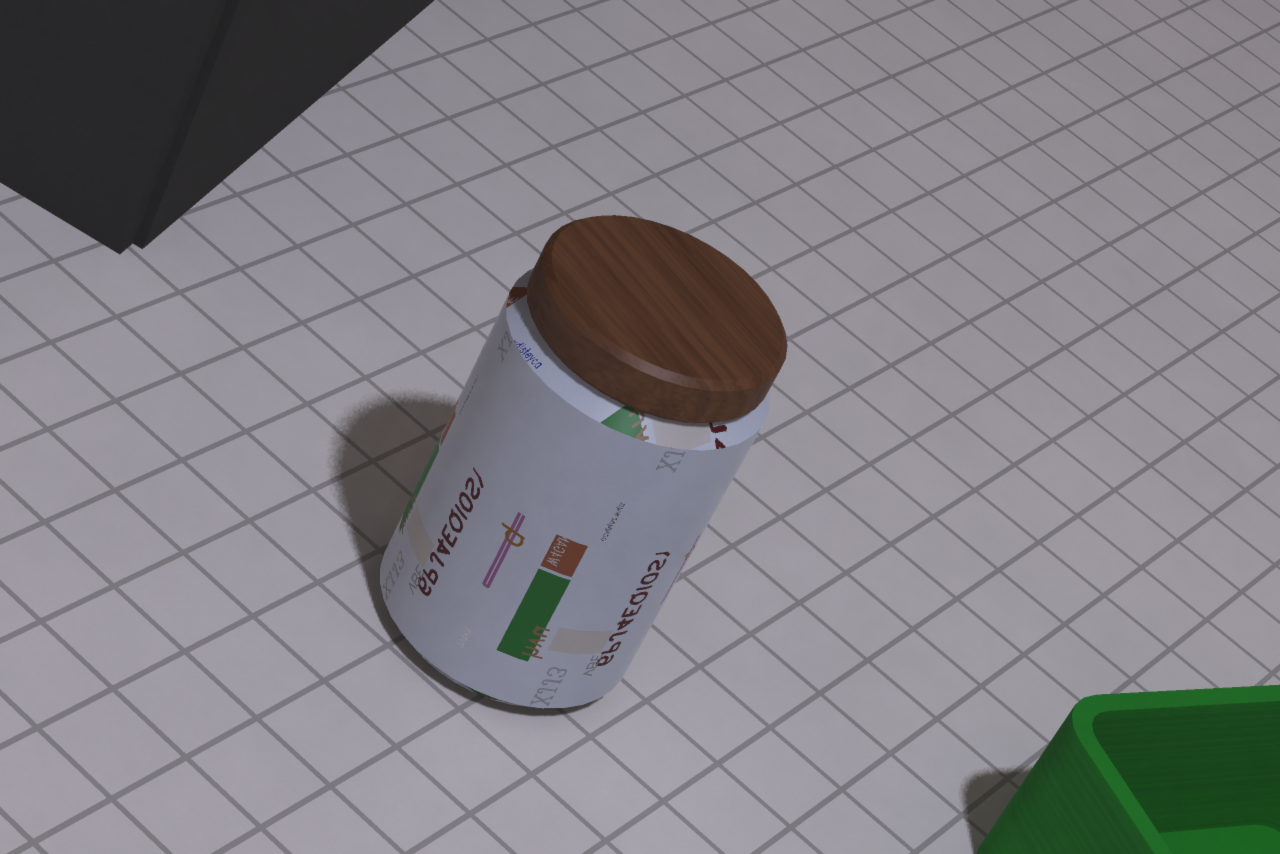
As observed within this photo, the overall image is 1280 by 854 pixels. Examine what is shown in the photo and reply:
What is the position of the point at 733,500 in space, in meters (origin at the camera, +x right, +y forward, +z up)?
(0.029, 1.010, -0.023)

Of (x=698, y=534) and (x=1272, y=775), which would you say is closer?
(x=698, y=534)

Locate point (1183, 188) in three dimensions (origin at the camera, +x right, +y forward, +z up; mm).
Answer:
(220, 1297, 97)

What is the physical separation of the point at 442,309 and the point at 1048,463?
222 millimetres

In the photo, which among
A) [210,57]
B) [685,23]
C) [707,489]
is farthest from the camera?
[685,23]

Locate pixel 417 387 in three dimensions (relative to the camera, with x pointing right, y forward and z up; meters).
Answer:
(-0.069, 0.989, 0.012)

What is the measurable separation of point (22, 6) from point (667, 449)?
259 mm

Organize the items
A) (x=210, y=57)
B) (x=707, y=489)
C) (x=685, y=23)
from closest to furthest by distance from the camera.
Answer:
1. (x=707, y=489)
2. (x=210, y=57)
3. (x=685, y=23)

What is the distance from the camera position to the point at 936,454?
107.7 centimetres

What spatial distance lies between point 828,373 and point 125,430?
0.272 metres

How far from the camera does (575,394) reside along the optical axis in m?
0.830

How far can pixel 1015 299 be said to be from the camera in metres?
1.176

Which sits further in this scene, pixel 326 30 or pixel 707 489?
pixel 326 30

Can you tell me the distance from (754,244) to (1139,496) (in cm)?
16.1

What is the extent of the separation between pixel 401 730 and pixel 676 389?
126 millimetres

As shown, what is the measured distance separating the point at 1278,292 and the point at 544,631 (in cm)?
49.2

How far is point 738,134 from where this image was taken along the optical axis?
118.6cm

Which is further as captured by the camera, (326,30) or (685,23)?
(685,23)

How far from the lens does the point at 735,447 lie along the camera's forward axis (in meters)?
0.846

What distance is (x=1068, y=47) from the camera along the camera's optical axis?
1.353m

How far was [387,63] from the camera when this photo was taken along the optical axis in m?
1.126

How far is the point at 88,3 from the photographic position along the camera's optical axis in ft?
3.091

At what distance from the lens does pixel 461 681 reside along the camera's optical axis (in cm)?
88.4
